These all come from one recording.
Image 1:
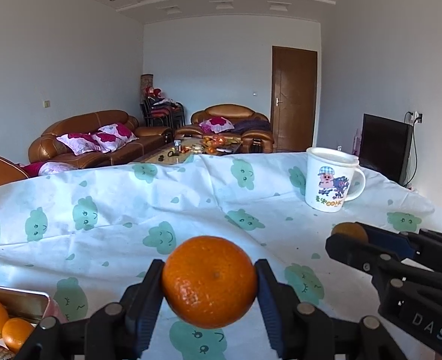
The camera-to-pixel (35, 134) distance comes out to 6.5 ft.
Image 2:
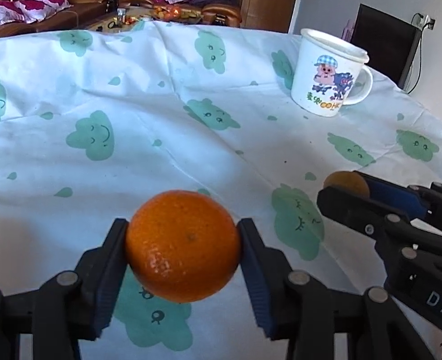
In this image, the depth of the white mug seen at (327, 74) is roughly 1.0 ft.
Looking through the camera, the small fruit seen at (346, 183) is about 0.5 ft away.
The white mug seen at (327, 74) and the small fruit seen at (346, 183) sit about 0.7 ft from each other.
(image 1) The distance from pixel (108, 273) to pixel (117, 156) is 7.6 ft.
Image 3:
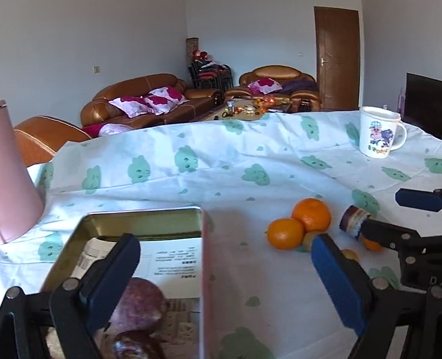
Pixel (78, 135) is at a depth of 3.5 ft.
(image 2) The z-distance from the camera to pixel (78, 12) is 6.8 ft.
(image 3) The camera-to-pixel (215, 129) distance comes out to 1.5 ft.
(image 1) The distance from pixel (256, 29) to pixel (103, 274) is 15.4 ft.
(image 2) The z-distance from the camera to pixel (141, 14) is 6.1 ft.
